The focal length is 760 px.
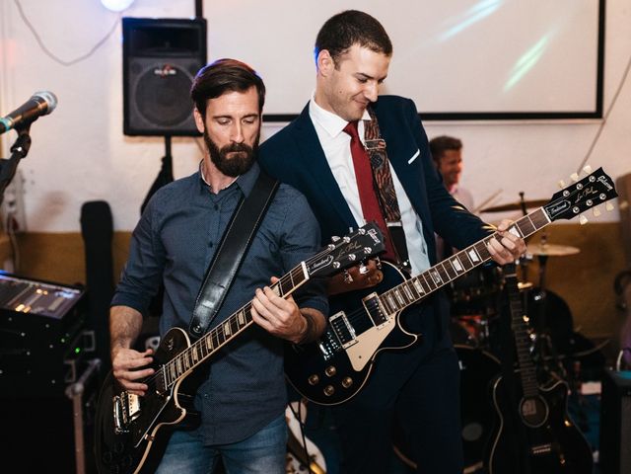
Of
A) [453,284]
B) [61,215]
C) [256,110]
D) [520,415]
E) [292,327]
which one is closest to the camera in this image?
[292,327]

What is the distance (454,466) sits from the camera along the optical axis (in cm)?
249

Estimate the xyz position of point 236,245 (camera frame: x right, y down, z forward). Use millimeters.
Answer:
(-227, 24, 2184)

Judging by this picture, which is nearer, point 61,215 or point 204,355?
point 204,355

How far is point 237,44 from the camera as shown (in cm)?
488

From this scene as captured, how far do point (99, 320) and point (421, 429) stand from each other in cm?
275

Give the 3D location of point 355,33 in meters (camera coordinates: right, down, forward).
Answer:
(0.13, -0.68, 2.55)

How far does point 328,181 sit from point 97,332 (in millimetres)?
2638

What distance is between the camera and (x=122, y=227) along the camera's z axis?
505 cm

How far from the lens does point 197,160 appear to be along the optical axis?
5074 millimetres

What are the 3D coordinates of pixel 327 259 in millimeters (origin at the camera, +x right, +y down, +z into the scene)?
(32, 57, 1962)

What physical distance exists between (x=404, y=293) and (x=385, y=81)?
2.79 m

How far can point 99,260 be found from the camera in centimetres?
480

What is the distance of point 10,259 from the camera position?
4.93 metres

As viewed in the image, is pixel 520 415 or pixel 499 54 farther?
pixel 499 54

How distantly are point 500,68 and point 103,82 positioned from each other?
2.62m

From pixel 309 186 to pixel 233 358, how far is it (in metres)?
0.67

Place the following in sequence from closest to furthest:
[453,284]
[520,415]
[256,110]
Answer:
[256,110], [520,415], [453,284]

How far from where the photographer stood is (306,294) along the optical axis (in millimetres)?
2162

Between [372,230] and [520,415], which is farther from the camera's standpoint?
[520,415]

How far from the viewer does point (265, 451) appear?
7.05 ft

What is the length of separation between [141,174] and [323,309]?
3.14 metres

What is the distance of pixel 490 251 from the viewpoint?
95.0 inches
